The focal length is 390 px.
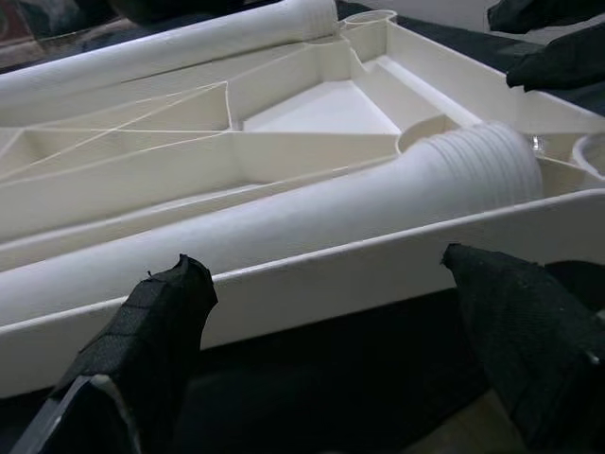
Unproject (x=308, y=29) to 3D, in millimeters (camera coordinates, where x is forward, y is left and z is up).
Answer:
(338, -4, 180)

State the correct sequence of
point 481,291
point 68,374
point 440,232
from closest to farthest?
1. point 68,374
2. point 481,291
3. point 440,232

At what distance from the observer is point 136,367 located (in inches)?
2.55

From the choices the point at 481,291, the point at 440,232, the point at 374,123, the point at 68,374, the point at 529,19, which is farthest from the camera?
the point at 374,123

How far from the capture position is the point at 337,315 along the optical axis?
138 mm

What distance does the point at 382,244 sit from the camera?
12.3 centimetres

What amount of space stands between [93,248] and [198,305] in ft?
0.232

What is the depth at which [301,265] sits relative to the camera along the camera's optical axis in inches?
4.80

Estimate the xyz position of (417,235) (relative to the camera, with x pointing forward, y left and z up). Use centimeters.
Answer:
(12.4, -3.6, -0.1)

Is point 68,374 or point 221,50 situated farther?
point 221,50

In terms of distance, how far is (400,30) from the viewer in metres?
0.324

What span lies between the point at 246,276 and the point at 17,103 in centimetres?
33.2

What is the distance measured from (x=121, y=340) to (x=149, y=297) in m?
0.013

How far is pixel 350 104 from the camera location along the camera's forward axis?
0.311 m

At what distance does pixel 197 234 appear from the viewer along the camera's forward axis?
13.5 cm

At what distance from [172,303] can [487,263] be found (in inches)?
2.72

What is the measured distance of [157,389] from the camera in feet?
0.233

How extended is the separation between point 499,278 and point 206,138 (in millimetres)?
163

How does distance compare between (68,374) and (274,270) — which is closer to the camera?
(68,374)

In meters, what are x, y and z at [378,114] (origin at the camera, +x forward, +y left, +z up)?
(0.291, -0.056, 0.089)

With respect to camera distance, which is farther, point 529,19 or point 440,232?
point 529,19

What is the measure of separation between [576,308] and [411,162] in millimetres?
80

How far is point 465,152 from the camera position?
0.438 feet
